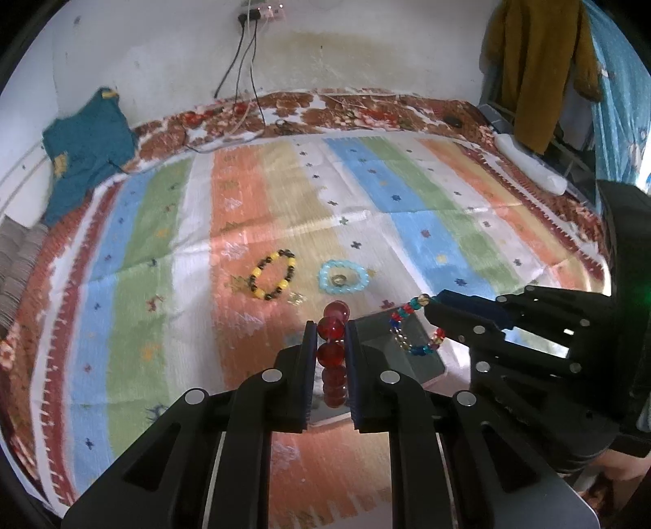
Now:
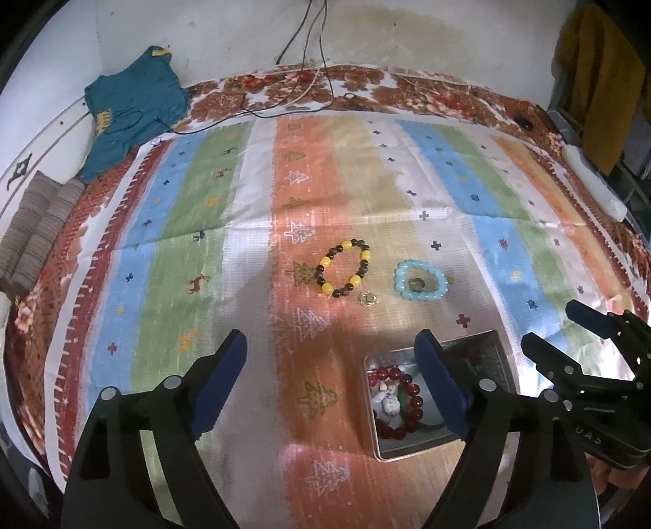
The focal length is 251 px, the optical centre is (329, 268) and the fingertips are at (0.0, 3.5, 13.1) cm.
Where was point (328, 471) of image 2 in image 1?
[278, 450]
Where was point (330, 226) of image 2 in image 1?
[260, 241]
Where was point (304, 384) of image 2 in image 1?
[245, 373]
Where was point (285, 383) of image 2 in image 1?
[229, 374]
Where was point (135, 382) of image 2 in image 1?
[111, 394]
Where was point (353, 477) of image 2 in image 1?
[302, 455]
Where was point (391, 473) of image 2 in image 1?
[338, 448]
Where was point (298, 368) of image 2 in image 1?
[239, 360]
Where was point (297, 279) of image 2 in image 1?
[234, 289]
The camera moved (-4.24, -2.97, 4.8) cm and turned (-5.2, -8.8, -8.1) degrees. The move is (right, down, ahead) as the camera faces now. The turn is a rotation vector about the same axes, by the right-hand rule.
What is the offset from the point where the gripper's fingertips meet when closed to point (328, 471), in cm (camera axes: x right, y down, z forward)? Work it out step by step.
Same point in image 1: (278, 450)
Lens distortion: too large to triangulate
Depth by eye ≈ 17.6 cm
Right of the camera ≈ -0.1 cm
Down from the camera ≈ 18.9 cm
Offset = (right, down, depth) - fingertips = (-0.1, 18.9, 17.6) - (0.0, 3.5, 13.1) = (-0.1, 15.4, 4.5) cm
Is that point where the fingertips would close? no
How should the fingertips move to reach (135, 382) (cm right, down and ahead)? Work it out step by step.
Same point in image 1: (111, 394)
Lens distortion: large, but it has little effect on this depth
Without the rotation = (111, 394) rotated by (5.2, 8.8, 8.1) degrees = (165, 330)
Disparity in y = 330 - 382 = -52 px
Pixels from centre = 330 - 268 = 62 px
Depth = (focal length * move down - pixels from centre * move ahead) / disparity = (251 * (-2.97) - 62 * 4.8) / (-52) = (-745.47 - 297.6) / (-52) = -1043.07 / (-52) = 20.1 cm
Right of the camera ≈ -22.5 cm
Down from the camera ≈ 13.2 cm
Offset = (right, down, depth) - fingertips = (-22.5, 13.2, 20.1) - (0.0, 3.5, 13.1) = (-22.5, 9.7, 7.0) cm
Is that point where the fingertips would close? no
